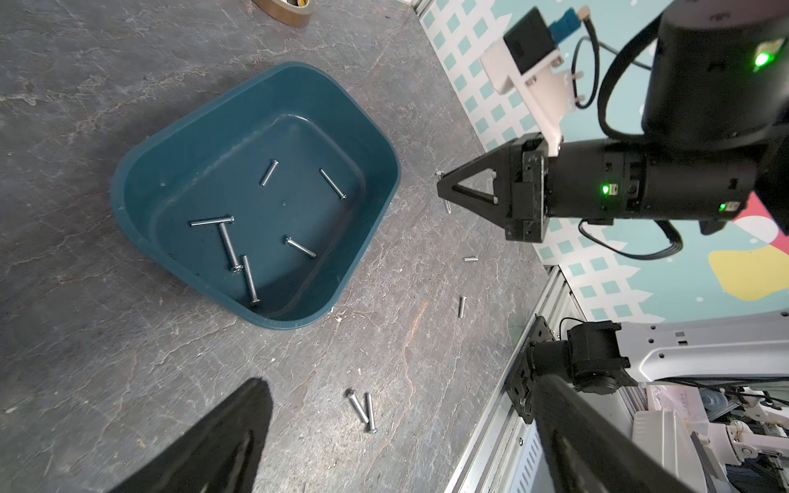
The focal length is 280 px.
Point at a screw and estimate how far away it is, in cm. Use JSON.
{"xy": [236, 268], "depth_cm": 24.0}
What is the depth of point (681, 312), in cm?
59.4
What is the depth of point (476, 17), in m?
0.657
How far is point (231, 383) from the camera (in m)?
0.218
